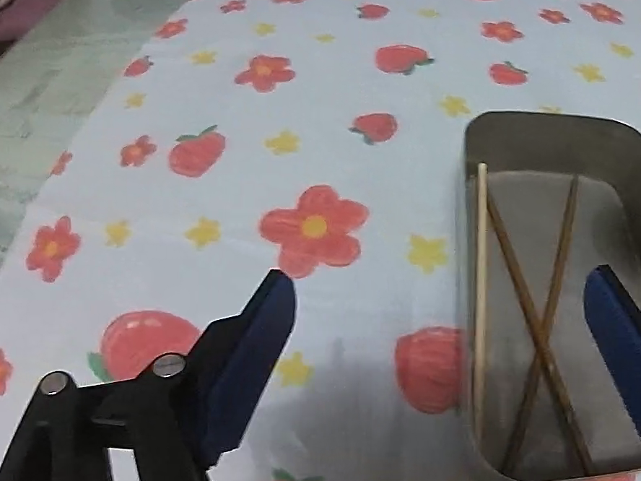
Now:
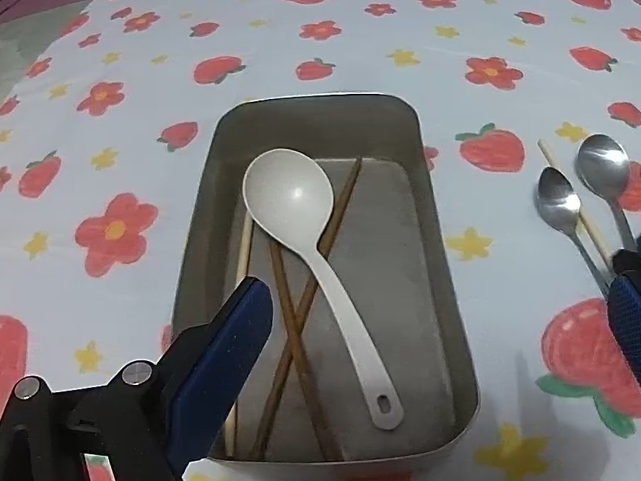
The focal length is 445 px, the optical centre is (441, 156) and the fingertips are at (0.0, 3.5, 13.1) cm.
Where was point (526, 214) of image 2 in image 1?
out of view
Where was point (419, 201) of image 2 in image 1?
out of view
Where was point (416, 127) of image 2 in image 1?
out of view
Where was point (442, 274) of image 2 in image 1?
out of view
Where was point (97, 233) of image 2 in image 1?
[290, 228]
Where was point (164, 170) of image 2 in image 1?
[366, 164]
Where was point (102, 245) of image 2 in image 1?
[299, 242]
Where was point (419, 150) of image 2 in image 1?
out of view
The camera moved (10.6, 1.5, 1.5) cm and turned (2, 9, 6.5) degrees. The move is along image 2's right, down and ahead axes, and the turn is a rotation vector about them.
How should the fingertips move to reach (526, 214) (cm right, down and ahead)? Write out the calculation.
In image 1: out of view, so can't triangulate
Depth by eye ~ 28.6 cm
Right of the camera ~ 5.6 cm
Down from the camera ~ 3.8 cm
From the fingertips = (right, down, depth) - fingertips = (5.6, 3.8, 28.6) - (0.0, 3.5, 13.1) = (5.6, 0.3, 15.5) cm
Would closing now pinch that exact spot? no
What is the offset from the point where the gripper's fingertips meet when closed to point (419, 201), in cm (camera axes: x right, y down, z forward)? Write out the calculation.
In image 1: out of view, so can't triangulate
Depth by eye ~ 26.6 cm
Right of the camera = (x - centre x) * depth / focal length = (419 - 441) * 26.6 / 445 = -1.3 cm
Down from the camera = (y - centre y) * depth / focal length = (201 - 156) * 26.6 / 445 = 2.7 cm
From the fingertips = (right, down, depth) - fingertips = (-1.3, 2.7, 26.6) - (0.0, 3.5, 13.1) = (-1.3, -0.8, 13.5) cm
Would closing now pinch that exact spot? no
